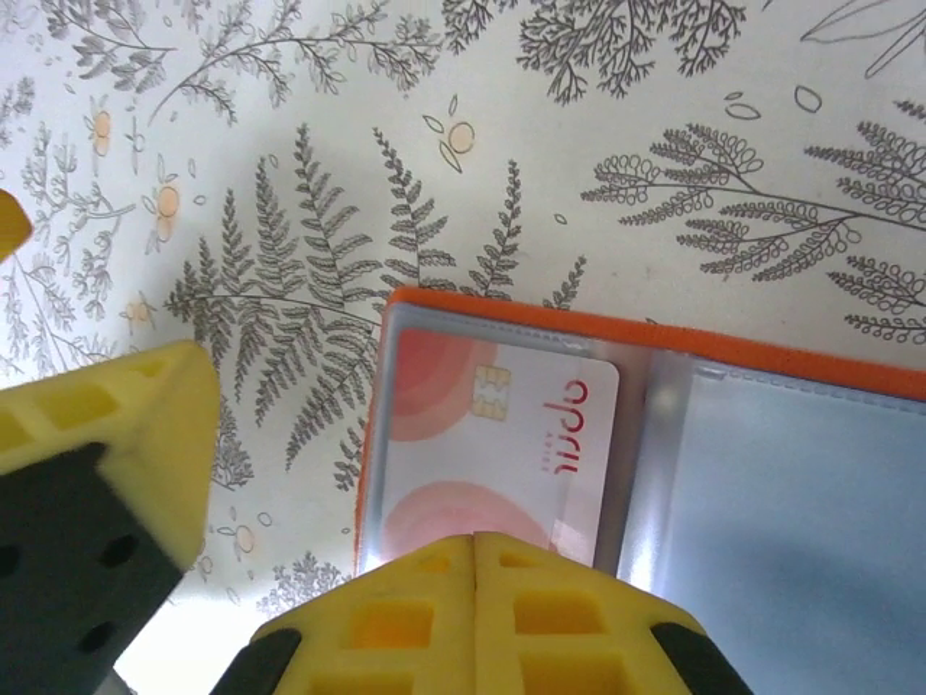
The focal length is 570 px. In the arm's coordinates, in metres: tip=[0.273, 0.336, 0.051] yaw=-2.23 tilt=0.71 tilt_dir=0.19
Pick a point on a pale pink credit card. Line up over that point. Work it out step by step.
Pale pink credit card: at (499, 427)
Going straight down, the gripper lands at: (558, 511)
Offset right in the image: about -0.014 m
Offset up in the image: about 0.018 m
Image right, in the arm's axes = (cos(yaw), sin(yaw)) = (cos(-2.23), sin(-2.23)) = (-0.612, -0.790)
Image up, in the arm's axes = (-sin(yaw), cos(yaw)) = (0.790, -0.612)
Move = offset right * image right + offset up * image up = -0.014 * (-0.612, -0.790) + 0.018 * (0.790, -0.612) = (0.023, 0.000) m
Target = tip + move = (0.273, 0.336) + (0.023, 0.000) = (0.296, 0.336) m
Length of the move = sqrt(0.023^2 + 0.000^2) = 0.023 m
Lined up to begin with (within 0.02 m)? 0.023 >= 0.02, so no
